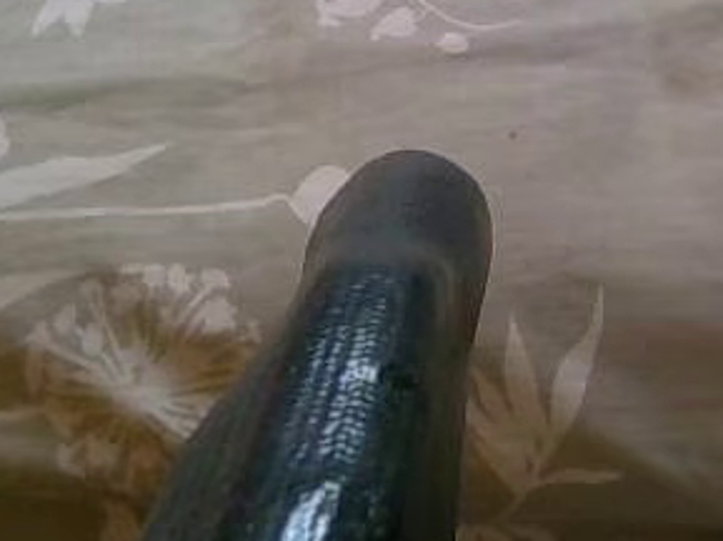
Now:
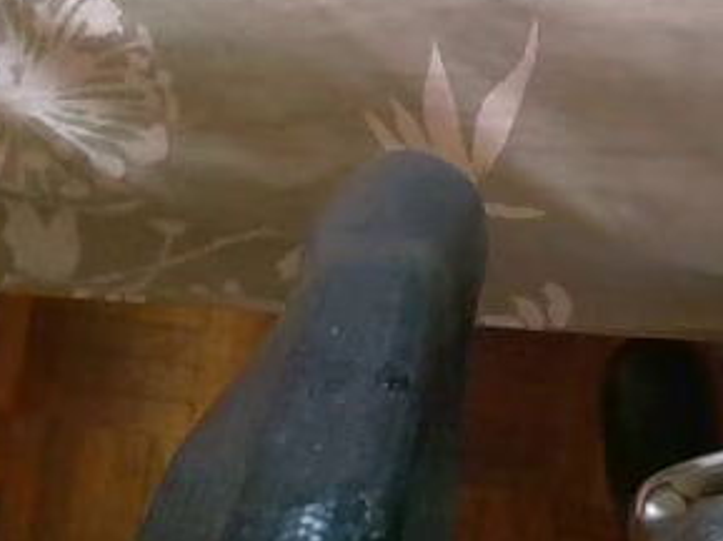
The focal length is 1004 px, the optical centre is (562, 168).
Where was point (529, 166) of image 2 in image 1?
[603, 426]
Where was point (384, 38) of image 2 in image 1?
hidden
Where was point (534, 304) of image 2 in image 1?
out of view
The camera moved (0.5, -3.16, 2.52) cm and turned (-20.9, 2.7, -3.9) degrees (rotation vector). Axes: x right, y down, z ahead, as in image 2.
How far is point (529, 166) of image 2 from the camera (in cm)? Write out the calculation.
In image 1: (603, 426)
Lens distortion: small
Without the rotation = (603, 426) rotated by (20.9, -2.7, 3.9) degrees = (550, 55)
Parallax in y = 55 - 166 = -111 px
Pixels from centre = 55 - 168 = -113 px
Depth = (focal length * move down - pixels from centre * move ahead) / parallax = (1004 * (-3.16) - (-113) * 2.52) / (-111) = (-3172.64 - (-284.76)) / (-111) = -2887.88 / (-111) = 26.0 cm
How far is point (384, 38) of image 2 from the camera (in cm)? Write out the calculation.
In image 1: hidden, so can't triangulate
Estimated depth ≈ 25.5 cm
